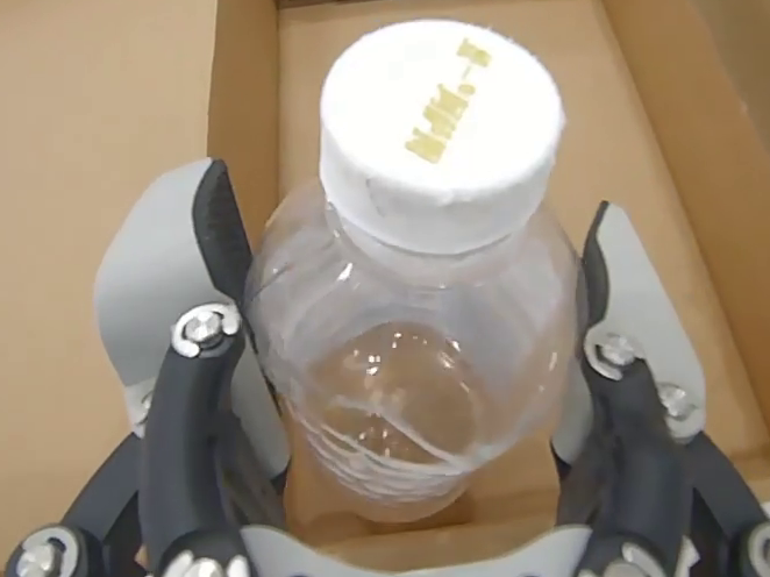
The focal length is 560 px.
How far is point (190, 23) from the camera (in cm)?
25.7
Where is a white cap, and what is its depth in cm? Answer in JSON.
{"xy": [440, 120], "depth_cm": 7.8}
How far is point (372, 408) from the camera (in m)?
0.097
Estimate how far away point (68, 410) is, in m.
0.183
